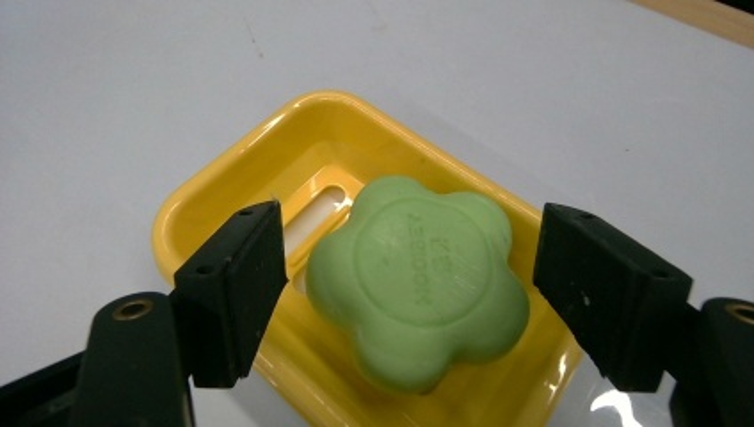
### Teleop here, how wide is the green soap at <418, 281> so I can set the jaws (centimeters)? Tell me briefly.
Just about 5.9 cm.

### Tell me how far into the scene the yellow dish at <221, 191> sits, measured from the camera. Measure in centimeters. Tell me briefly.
Looks like 13.6 cm.

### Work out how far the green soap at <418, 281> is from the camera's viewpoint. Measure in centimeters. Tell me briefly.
10.3 cm or so.

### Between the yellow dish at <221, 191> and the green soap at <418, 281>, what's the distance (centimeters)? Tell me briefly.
Somewhere around 7.8 cm.

